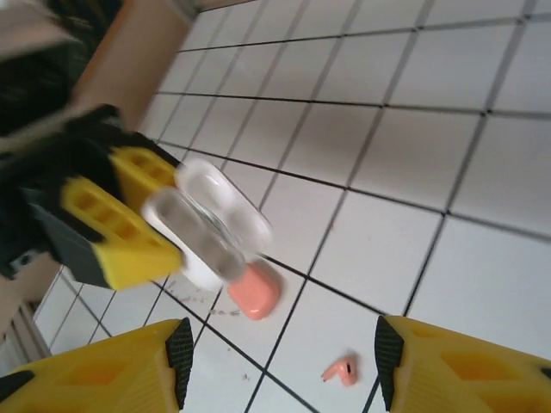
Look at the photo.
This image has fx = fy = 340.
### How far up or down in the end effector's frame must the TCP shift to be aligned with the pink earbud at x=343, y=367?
17 centimetres down

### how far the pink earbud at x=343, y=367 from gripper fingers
22 centimetres

